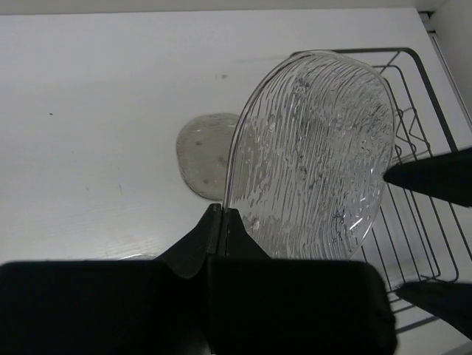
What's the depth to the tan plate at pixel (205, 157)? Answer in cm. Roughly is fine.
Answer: 47 cm, roughly.
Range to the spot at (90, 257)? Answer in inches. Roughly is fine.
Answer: About 16 in from the camera.
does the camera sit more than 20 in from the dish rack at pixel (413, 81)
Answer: yes
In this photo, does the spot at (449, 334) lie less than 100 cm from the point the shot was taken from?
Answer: yes
